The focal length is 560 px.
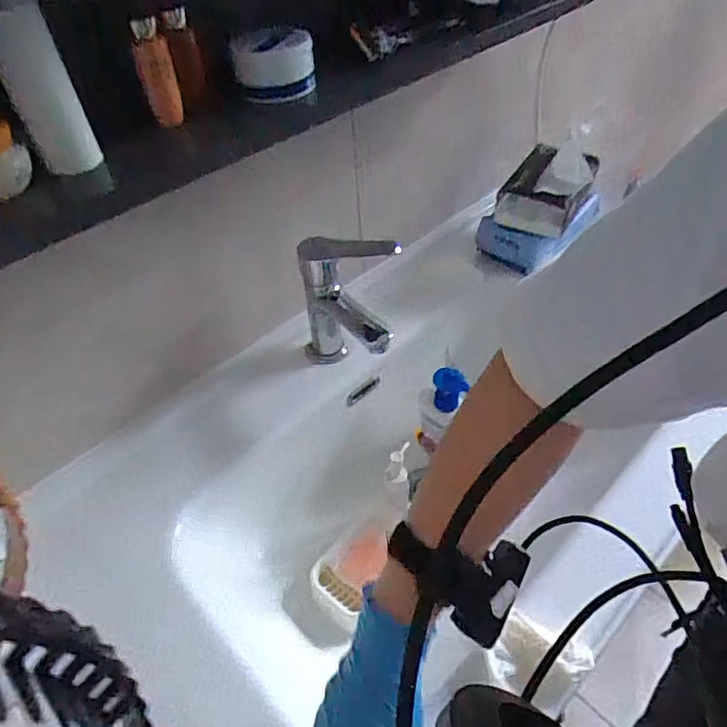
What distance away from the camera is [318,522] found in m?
0.72

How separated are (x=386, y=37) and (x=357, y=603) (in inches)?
22.61

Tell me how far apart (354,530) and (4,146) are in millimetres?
518

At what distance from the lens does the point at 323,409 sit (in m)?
0.71

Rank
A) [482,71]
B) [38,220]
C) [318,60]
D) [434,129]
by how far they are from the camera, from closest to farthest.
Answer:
[38,220] → [318,60] → [482,71] → [434,129]

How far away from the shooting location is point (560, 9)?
637 mm

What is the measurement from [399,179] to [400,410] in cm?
36.9

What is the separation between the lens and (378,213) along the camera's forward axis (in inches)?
36.97

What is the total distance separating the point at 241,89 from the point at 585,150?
512mm

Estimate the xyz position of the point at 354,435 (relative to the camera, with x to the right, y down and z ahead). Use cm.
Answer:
(-1.2, 9.5, 74.0)

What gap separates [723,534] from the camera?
31.4cm

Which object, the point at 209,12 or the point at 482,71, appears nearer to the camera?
the point at 209,12

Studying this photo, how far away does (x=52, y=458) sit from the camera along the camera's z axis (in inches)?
22.41

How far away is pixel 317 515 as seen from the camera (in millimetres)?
719

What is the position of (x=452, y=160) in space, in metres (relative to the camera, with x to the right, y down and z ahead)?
(0.142, -0.324, 0.891)

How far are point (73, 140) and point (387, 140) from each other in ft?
1.37

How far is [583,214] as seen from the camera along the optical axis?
80.9 centimetres

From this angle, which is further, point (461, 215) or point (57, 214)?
point (461, 215)

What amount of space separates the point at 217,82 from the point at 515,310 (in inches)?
19.48

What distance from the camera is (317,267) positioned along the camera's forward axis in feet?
2.00

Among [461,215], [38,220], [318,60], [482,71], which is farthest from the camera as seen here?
[461,215]

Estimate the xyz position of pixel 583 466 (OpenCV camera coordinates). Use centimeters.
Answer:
(14.7, 6.9, 37.5)

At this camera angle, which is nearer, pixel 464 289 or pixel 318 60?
pixel 318 60
